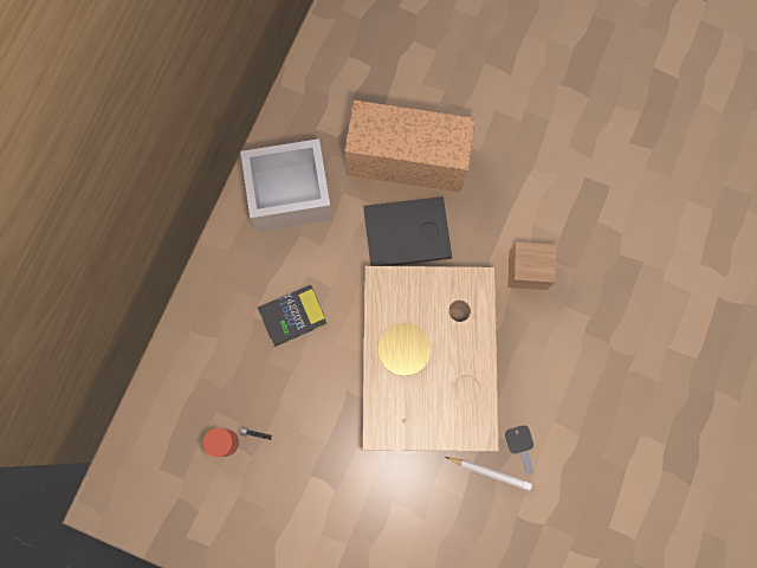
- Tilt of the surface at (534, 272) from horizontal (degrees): 0
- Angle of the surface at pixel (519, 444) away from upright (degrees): 90
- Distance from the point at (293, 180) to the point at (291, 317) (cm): 15.5
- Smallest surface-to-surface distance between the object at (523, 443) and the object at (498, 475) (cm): 0.7
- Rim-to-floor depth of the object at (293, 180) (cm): 4.6
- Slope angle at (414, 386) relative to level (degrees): 0
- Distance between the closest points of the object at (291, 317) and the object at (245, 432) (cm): 8.9
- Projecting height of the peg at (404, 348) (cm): 0.6
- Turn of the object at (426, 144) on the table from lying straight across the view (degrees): 9
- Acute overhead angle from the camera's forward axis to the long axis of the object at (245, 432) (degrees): 80
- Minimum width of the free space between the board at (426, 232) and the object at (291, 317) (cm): 6.8
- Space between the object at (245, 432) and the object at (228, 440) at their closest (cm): 0.4
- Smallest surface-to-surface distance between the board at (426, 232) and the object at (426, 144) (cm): 1.1
